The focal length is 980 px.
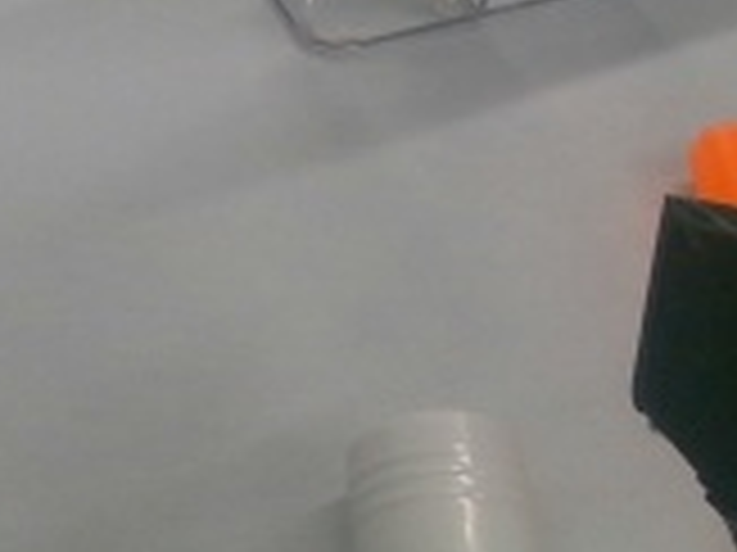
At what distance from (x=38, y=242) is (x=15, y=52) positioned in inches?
2.13

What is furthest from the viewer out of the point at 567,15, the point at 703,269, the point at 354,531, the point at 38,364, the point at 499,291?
the point at 567,15

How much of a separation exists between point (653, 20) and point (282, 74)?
0.306 feet

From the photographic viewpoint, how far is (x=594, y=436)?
177 mm

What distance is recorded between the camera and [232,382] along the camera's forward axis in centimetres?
16.9

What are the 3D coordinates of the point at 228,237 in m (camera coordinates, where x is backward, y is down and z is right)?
(-0.187, -0.007, -0.027)

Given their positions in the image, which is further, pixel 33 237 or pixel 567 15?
pixel 567 15

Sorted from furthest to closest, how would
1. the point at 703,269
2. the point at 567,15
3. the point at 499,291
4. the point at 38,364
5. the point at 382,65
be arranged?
the point at 567,15 > the point at 382,65 > the point at 499,291 > the point at 38,364 > the point at 703,269

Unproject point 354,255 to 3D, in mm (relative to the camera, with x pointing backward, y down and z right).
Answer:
(-190, -4, -3)

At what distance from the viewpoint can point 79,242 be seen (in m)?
0.18

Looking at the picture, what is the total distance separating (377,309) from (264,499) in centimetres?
4.3

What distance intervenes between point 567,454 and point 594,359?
0.02 m

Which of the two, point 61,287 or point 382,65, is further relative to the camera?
point 382,65

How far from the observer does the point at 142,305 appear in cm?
17.5

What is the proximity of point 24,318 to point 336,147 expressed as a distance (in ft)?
0.24

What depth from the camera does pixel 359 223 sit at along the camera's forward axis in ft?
0.64

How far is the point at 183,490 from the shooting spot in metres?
0.16

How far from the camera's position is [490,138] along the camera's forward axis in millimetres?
215

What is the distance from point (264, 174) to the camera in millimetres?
199

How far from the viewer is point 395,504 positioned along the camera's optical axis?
13.9cm

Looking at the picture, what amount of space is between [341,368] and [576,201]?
0.214 feet

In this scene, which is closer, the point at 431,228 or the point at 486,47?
the point at 431,228

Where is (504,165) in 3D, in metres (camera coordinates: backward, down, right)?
(-0.211, -0.023, 0.027)
